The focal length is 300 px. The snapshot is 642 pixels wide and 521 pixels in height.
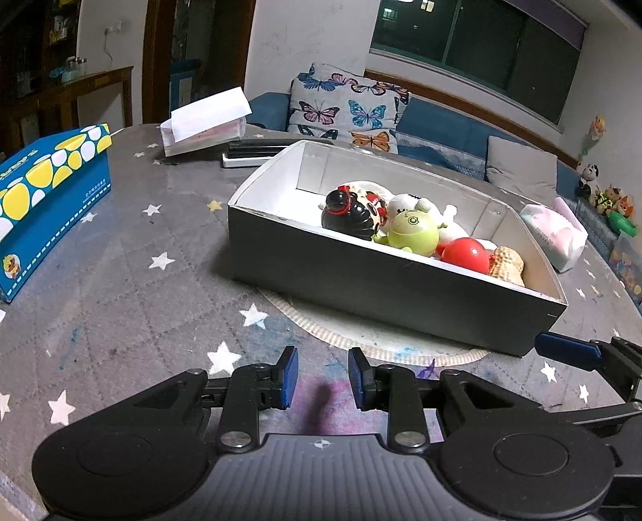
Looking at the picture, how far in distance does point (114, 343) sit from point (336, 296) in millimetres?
173

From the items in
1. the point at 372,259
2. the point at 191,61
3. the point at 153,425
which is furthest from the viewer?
the point at 191,61

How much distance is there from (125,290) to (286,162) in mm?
204

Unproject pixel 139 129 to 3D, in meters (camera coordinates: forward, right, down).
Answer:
(0.515, -0.414, -0.346)

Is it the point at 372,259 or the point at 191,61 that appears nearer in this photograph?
the point at 372,259

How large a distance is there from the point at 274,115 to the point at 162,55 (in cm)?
142.1

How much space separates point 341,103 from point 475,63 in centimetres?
164.1

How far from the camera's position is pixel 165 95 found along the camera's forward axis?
185.5 centimetres

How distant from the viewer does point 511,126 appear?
6.007ft

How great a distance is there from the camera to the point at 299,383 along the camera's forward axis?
18.7 cm

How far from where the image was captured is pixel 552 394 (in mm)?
204

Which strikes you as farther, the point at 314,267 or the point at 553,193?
the point at 553,193

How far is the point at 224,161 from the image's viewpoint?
38.5 centimetres

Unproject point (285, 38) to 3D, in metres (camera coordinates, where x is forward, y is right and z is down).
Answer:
(1.423, -0.242, -1.562)

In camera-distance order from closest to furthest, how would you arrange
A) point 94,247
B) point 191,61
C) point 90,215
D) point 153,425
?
point 153,425
point 94,247
point 90,215
point 191,61

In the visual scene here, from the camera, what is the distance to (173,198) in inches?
12.57

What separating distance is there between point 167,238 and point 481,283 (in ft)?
0.915

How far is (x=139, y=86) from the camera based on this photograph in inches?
62.25

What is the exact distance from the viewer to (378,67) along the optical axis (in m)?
1.835

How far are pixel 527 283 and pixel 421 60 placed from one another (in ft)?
8.333

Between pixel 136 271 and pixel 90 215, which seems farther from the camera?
pixel 90 215

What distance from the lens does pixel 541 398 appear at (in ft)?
0.655

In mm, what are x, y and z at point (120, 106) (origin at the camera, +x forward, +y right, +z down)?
(1647, -1611, -1395)
